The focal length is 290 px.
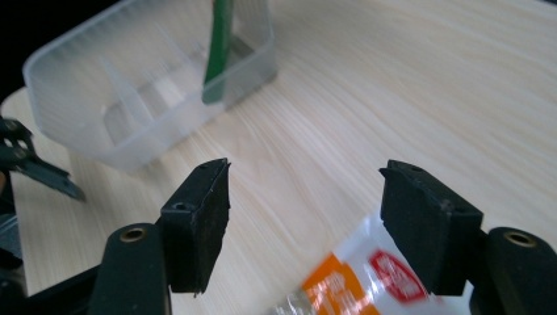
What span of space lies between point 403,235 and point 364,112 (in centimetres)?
22.0

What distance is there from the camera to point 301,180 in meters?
0.27

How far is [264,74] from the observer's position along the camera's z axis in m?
0.32

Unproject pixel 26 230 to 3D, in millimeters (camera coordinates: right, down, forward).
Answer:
(-273, 79, 309)

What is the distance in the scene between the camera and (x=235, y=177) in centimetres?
28.5

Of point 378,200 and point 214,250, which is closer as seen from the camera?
point 214,250

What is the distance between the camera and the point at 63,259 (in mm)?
282

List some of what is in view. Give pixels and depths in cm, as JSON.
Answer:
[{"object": "bin", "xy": [133, 110], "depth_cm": 36.5}]

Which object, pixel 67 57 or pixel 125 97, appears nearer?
pixel 67 57

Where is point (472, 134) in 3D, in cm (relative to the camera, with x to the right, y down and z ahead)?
(17.3, -2.0, 25.3)

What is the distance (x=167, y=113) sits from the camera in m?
0.28

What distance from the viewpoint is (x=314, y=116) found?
11.85 inches

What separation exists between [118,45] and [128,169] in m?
0.15

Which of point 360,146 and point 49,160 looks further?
point 49,160

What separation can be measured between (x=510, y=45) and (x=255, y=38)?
0.28 m

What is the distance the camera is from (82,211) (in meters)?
0.30

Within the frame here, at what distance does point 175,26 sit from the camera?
36.0 cm
